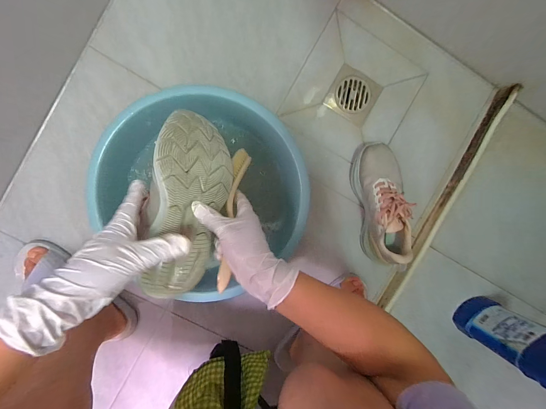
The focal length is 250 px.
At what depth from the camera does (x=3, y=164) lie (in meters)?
0.459

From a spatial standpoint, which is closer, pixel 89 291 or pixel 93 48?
pixel 89 291

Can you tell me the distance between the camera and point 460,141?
58.5 cm

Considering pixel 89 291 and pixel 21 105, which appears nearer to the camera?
pixel 89 291

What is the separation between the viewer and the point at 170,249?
0.278m

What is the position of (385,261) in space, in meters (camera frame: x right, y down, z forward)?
(0.225, 0.113, 0.509)

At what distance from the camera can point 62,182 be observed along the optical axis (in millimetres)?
499

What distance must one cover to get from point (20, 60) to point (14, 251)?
345mm

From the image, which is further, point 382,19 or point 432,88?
point 432,88

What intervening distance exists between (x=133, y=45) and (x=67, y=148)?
0.241 meters

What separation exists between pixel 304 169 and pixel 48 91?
1.606 ft

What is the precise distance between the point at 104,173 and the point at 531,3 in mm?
791

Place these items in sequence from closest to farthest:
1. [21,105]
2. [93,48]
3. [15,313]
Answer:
1. [15,313]
2. [21,105]
3. [93,48]

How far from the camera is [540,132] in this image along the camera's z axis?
2.091 feet

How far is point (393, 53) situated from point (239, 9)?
33.4 cm

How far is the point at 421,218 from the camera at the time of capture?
592 millimetres

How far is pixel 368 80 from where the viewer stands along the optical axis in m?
0.548

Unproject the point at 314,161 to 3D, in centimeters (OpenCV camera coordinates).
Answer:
(9.0, -9.4, 55.6)

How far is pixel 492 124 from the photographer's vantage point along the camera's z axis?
1.806 feet

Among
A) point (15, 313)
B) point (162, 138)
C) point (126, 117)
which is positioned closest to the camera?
point (15, 313)

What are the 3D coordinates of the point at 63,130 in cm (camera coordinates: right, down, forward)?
(-40.5, -14.3, 49.1)

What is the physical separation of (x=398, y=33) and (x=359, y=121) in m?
0.194

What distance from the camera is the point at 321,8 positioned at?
526 mm
